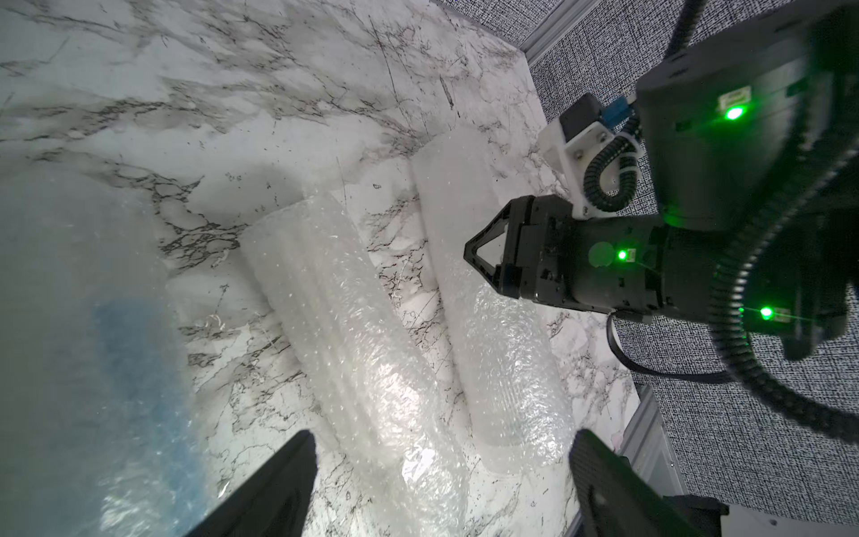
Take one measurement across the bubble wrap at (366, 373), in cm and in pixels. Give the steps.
Actual size: about 7.1 cm
Endpoints: (317, 398), (416, 348)
Size in the image = sqrt((416 - 317)^2 + (398 - 348)^2) = 111 px
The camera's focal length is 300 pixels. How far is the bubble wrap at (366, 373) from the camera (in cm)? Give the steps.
Distance from the camera = focal length * actual size / size in the image = 300 * 7.1 / 111 = 19.2 cm
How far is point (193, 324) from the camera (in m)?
0.188
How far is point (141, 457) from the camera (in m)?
0.122
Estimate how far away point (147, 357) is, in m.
0.138
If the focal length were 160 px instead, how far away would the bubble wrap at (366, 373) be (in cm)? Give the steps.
Distance from the camera = focal length * actual size / size in the image = 160 * 7.1 / 111 = 10.2 cm
